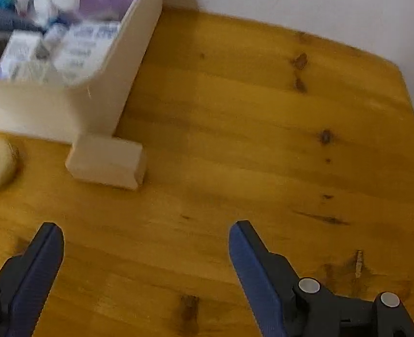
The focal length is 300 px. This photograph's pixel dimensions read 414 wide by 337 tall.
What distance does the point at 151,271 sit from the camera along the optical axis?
19.9cm

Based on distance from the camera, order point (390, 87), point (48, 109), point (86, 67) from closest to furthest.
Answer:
point (48, 109) < point (86, 67) < point (390, 87)

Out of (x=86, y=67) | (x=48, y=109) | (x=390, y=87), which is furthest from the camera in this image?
(x=390, y=87)

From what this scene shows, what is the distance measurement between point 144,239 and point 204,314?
0.228 ft

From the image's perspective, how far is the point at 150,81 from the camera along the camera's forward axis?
27.8 cm

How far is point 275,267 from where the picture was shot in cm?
8.8

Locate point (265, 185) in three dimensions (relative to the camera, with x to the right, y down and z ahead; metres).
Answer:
(0.047, 0.014, 0.237)

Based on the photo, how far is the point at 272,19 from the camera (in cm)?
33.5

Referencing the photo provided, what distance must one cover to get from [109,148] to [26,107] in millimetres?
74

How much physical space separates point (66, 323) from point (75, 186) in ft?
0.361

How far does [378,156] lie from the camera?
26.0 cm

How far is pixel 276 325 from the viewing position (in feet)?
0.240

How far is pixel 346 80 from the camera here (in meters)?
0.303

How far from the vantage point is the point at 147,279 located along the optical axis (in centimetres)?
19.6

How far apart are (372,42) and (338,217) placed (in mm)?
250

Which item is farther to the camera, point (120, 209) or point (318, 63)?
point (318, 63)

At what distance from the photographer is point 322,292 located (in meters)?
0.078

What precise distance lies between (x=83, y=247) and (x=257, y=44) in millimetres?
276

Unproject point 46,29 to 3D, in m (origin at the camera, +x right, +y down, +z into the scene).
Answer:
(-0.172, -0.155, 0.266)

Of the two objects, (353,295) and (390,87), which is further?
(390,87)

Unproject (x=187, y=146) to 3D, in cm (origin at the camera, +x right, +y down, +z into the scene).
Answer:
(-1.6, -1.8, 24.7)

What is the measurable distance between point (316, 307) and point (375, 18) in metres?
0.365
